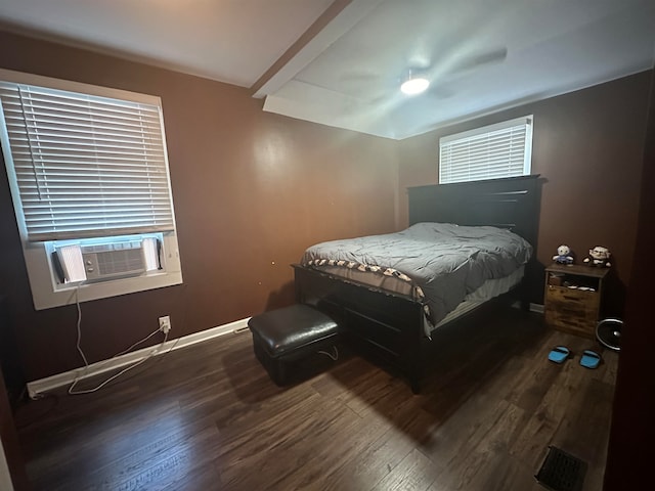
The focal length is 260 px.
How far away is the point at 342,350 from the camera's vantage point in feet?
7.72

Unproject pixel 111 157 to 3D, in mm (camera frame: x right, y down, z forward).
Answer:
(-1757, -719, 2117)

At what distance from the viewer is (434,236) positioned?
331 cm

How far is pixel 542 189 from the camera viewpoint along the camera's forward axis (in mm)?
2936

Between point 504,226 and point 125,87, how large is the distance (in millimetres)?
4070

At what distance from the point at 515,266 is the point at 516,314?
2.55 feet

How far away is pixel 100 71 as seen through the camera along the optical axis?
6.70 feet

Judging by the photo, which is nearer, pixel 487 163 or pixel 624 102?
pixel 624 102

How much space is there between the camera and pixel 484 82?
2.66 metres

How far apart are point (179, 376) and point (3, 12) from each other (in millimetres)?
2648

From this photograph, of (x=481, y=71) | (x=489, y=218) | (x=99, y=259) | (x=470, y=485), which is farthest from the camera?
(x=489, y=218)

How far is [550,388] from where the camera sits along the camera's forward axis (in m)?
1.77

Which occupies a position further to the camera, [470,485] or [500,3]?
[500,3]

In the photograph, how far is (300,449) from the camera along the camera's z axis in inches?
55.0

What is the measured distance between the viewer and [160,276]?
236 cm

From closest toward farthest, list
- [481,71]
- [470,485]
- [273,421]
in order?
[470,485], [273,421], [481,71]

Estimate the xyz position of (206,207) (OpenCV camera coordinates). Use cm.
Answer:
(-119, -38, 257)

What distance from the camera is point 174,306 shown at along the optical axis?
246cm

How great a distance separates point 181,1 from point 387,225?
3571mm

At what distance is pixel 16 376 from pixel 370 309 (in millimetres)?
2531

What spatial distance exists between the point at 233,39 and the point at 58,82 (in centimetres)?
130

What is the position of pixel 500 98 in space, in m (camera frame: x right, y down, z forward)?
(2.00, -1.70, 3.01)

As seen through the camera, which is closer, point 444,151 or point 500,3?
point 500,3
